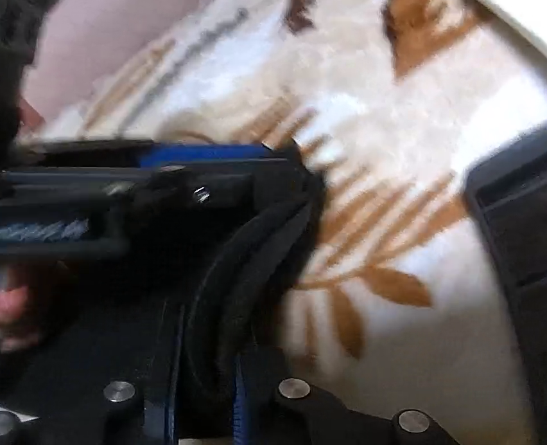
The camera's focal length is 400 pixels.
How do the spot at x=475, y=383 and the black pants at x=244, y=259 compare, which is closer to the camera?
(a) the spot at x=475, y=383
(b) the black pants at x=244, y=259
a

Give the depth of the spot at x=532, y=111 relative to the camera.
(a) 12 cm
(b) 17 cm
a

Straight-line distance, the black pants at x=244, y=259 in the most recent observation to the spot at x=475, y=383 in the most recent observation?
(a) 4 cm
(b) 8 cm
b

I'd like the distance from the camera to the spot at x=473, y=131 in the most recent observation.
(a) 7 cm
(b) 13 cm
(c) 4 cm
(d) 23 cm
b

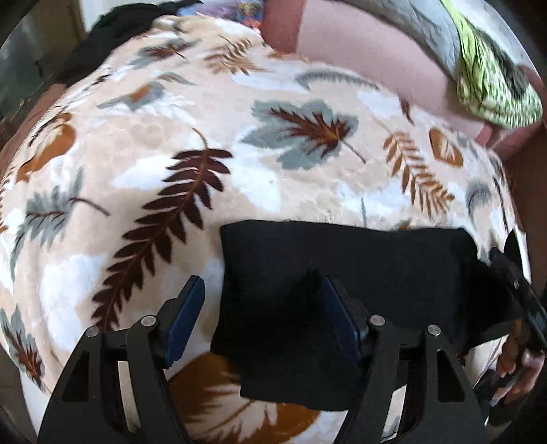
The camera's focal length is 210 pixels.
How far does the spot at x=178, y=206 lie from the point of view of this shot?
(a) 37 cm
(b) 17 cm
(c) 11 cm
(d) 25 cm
b

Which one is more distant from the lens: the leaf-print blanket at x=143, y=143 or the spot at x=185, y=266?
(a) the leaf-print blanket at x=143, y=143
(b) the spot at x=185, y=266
a

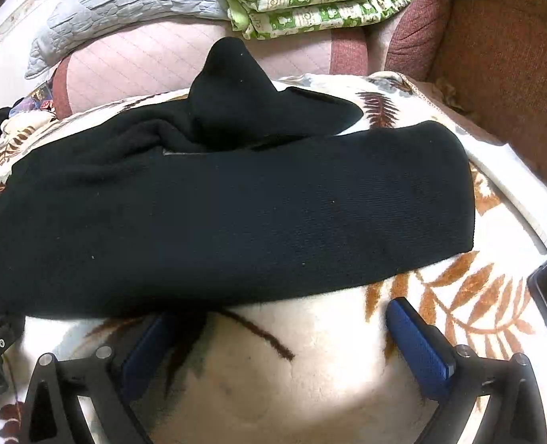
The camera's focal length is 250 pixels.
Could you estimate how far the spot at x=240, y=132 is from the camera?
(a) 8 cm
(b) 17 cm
b

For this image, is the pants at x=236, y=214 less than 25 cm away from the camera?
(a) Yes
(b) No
a

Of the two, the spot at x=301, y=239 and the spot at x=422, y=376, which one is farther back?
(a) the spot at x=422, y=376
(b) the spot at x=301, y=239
b

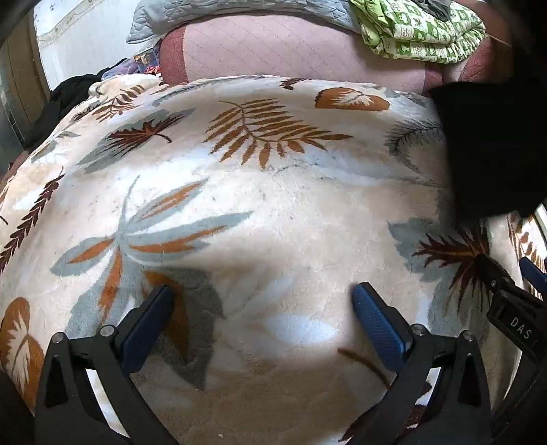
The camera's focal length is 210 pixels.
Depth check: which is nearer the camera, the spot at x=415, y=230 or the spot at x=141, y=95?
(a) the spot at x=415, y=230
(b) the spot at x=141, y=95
a

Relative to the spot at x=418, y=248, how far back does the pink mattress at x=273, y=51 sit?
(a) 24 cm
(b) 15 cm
a

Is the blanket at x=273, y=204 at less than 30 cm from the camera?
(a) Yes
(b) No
a

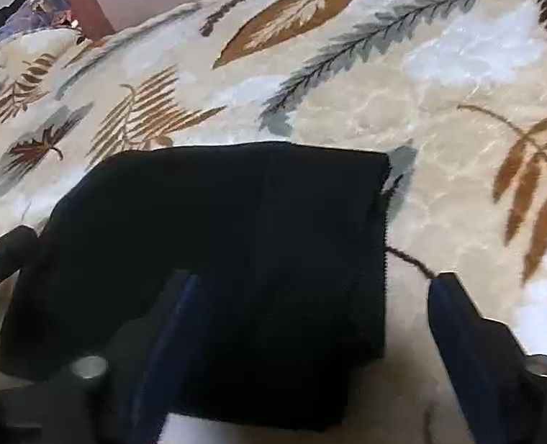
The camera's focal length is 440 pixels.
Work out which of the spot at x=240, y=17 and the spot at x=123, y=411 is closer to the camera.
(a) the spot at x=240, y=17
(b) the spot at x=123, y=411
b

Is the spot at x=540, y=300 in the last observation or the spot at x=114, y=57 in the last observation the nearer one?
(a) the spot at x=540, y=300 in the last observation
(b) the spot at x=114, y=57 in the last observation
a

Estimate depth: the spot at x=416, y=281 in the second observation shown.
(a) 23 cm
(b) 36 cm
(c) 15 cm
c

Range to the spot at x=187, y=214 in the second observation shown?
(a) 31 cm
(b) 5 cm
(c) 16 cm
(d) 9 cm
c

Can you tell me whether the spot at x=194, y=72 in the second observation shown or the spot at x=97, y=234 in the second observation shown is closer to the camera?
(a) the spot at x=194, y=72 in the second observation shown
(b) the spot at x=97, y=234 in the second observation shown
b

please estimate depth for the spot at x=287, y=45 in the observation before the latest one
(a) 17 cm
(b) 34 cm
b

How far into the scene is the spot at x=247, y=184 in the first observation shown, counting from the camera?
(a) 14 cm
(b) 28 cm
a

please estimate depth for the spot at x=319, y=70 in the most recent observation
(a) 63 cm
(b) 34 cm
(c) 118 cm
b

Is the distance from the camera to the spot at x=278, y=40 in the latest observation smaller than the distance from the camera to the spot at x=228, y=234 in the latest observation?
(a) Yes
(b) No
b

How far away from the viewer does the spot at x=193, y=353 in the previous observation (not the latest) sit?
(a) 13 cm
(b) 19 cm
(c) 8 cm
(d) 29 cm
c

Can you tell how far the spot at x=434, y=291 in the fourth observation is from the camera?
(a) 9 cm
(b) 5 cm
a

